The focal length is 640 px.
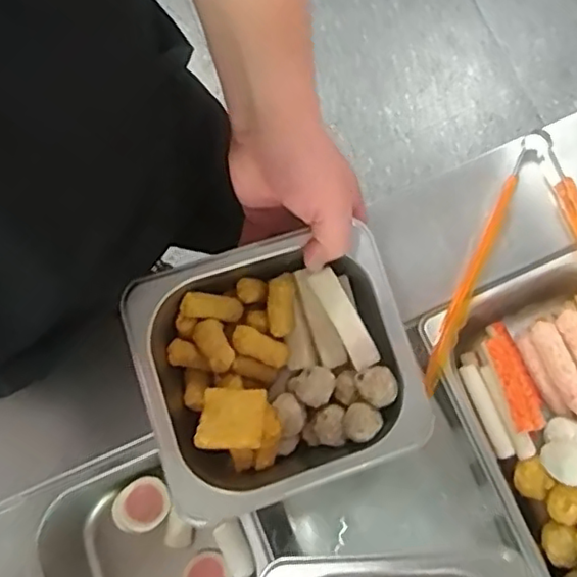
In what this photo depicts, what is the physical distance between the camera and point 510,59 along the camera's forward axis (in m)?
1.375

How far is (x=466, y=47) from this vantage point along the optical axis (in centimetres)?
140.2

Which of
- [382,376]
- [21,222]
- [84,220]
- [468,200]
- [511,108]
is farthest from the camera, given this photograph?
[511,108]

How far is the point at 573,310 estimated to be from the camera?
0.525m

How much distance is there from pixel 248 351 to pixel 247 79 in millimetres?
182

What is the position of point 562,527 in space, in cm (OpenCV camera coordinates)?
(22.2, 19.4, 50.8)

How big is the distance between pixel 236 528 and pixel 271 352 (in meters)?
0.188

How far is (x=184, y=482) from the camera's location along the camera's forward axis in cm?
42.3

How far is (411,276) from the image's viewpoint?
525 mm

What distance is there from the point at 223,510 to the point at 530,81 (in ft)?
4.107

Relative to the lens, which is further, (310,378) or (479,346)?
(479,346)

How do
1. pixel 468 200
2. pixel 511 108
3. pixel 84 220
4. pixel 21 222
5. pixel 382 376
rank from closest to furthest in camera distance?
pixel 21 222, pixel 84 220, pixel 382 376, pixel 468 200, pixel 511 108

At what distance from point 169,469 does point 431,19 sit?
1.310 meters

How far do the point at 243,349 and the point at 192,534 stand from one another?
0.677ft

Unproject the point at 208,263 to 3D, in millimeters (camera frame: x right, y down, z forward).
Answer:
(-52, -17, 437)

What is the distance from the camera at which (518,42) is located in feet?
4.528

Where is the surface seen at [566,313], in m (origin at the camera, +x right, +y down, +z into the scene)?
(0.237, 0.021, 0.527)

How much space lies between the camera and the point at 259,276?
1.531 feet

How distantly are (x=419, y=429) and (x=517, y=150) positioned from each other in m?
0.251

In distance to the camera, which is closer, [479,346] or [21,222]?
[21,222]

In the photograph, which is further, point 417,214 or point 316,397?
point 417,214

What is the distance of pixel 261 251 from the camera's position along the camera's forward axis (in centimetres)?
43.8

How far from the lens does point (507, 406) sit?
21.06 inches
